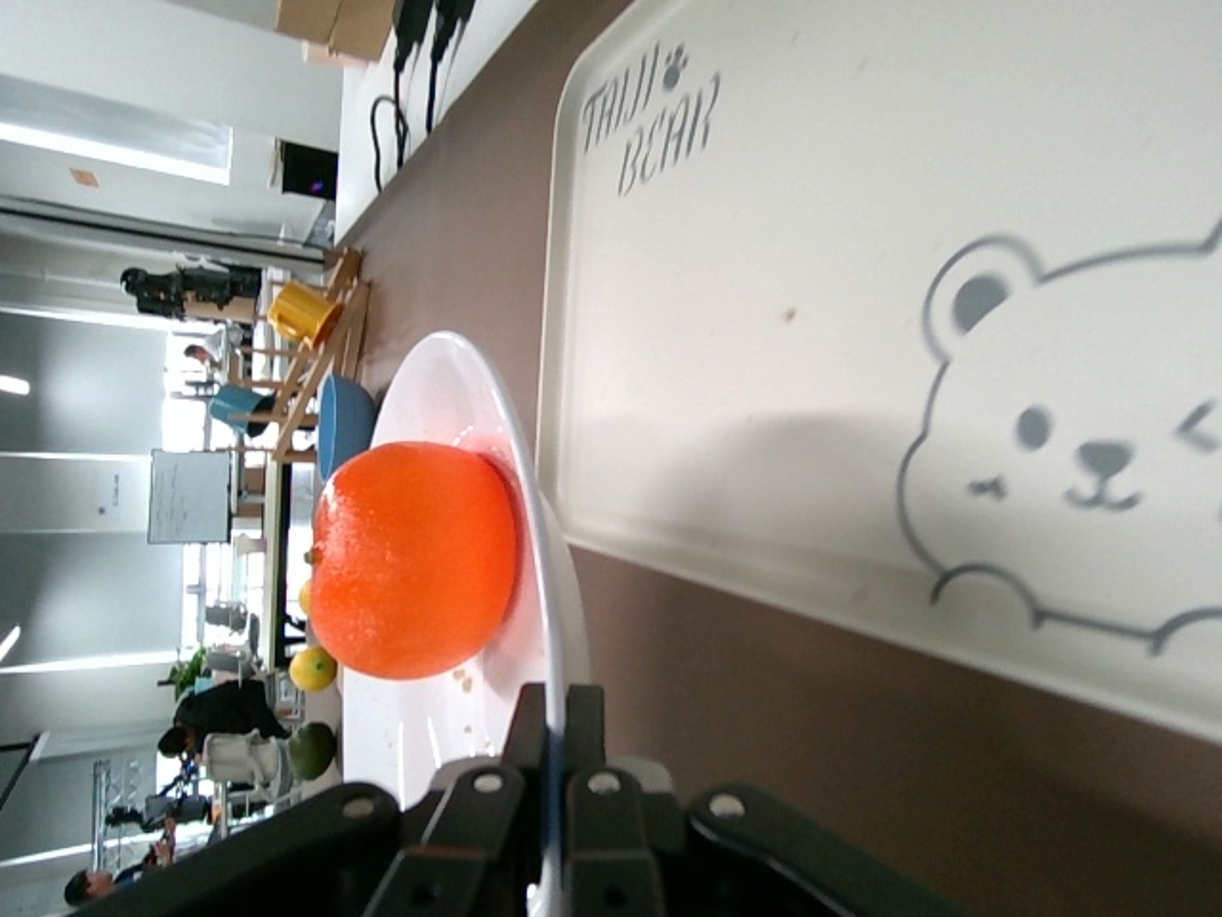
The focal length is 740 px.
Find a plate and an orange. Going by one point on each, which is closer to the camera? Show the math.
Plate: pixel (405, 726), depth: about 28.8 cm
Orange: pixel (413, 577), depth: about 19.0 cm
Depths: 19.0 < 28.8
Closer: orange
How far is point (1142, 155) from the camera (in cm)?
16.3
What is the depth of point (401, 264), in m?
0.821
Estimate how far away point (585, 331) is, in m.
0.408
